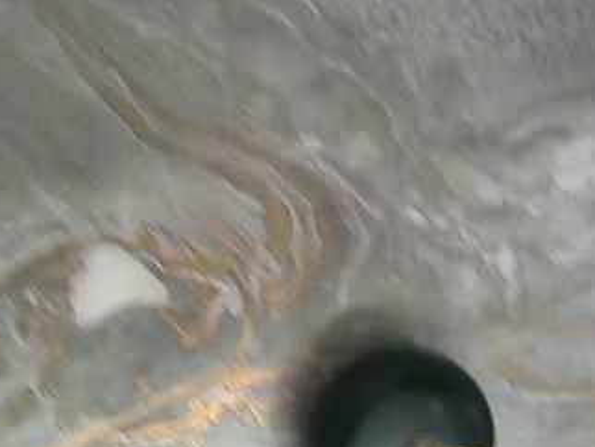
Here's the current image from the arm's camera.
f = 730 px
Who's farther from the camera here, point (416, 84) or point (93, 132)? Point (416, 84).
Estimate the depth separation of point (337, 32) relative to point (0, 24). Around 1.0 inches.
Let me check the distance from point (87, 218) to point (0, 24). Around 1.8 inches.
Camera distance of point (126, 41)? Around 6.3 inches.
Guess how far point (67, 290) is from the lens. Around 6.3 inches.
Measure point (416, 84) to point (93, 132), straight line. Around 3.2 inches.
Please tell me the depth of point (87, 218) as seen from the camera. Around 6.3 inches.
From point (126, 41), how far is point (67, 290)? Around 2.3 inches.
